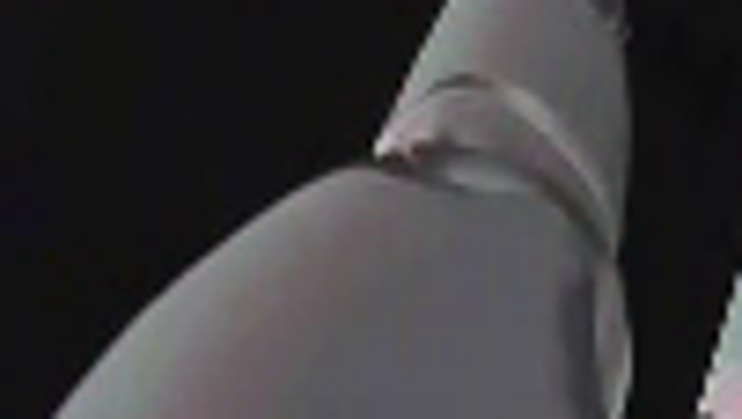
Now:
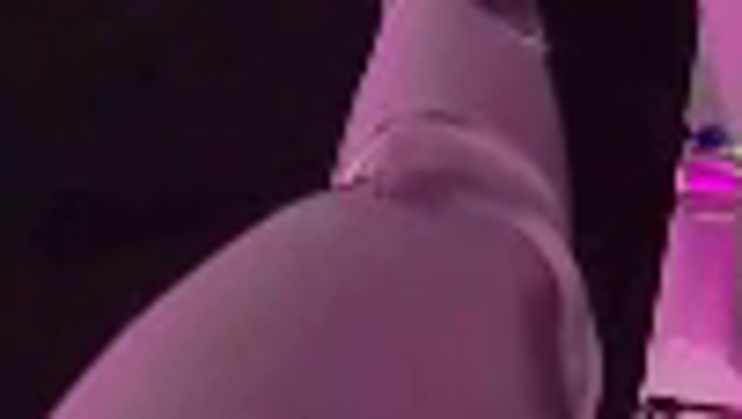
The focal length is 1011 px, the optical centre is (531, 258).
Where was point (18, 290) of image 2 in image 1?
out of view
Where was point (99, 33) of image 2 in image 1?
out of view
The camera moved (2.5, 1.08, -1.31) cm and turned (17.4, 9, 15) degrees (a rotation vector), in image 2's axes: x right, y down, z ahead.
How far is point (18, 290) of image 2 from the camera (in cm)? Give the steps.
Same point in image 1: out of view, so can't triangulate
Depth by eye ≈ 80.9 cm
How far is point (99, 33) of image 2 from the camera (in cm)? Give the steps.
Same point in image 1: out of view, so can't triangulate
Depth by eye ≈ 94.0 cm
